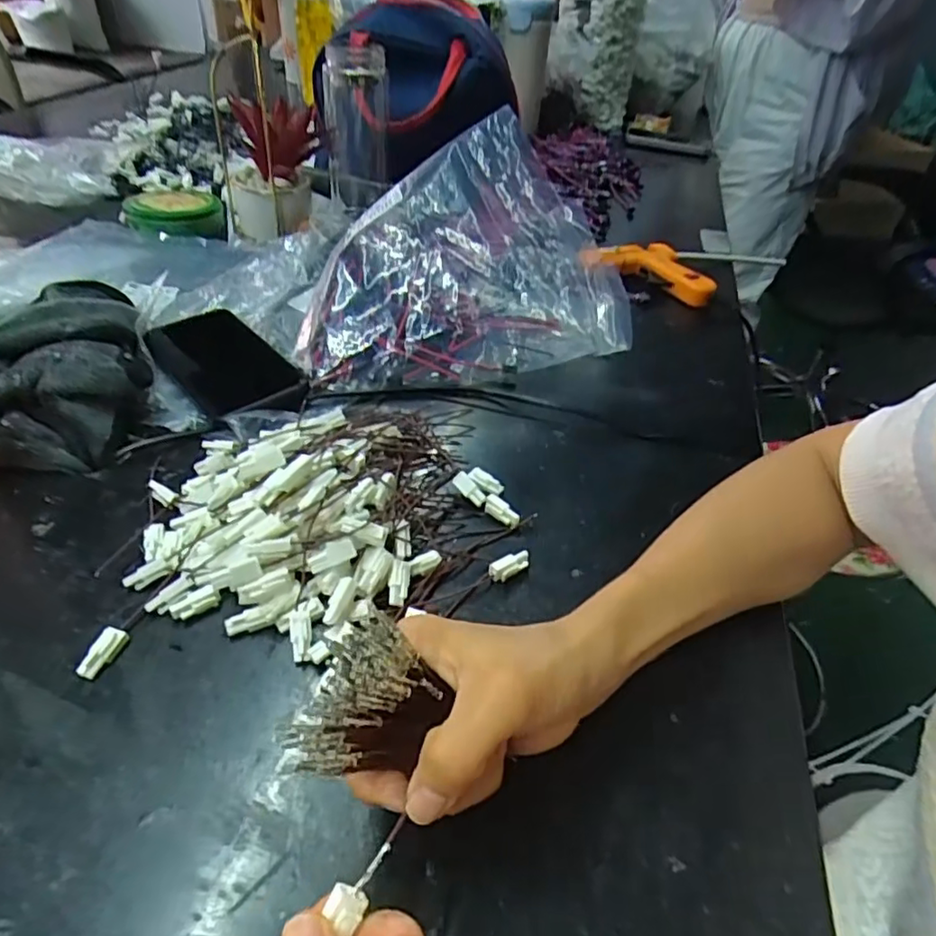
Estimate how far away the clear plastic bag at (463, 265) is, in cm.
50.1
